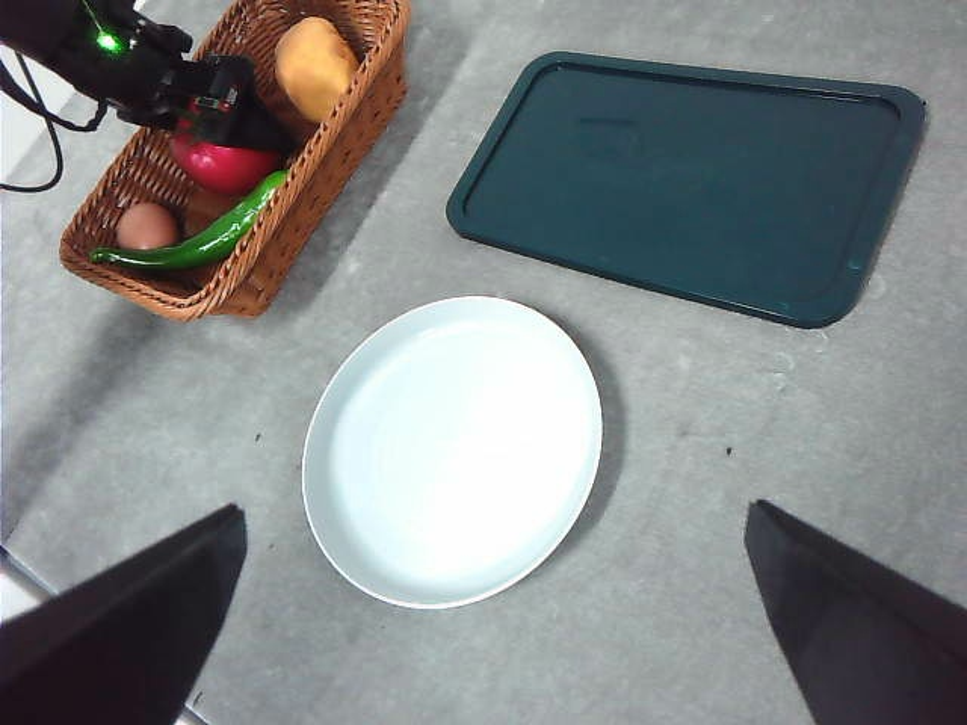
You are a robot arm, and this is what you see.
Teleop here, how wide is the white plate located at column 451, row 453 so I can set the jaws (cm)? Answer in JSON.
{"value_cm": 18.7}
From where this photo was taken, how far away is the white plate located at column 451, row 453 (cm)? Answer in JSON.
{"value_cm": 40.5}
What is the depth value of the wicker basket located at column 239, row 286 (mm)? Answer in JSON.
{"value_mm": 464}
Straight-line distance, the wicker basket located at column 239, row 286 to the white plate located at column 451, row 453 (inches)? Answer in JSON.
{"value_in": 7.5}
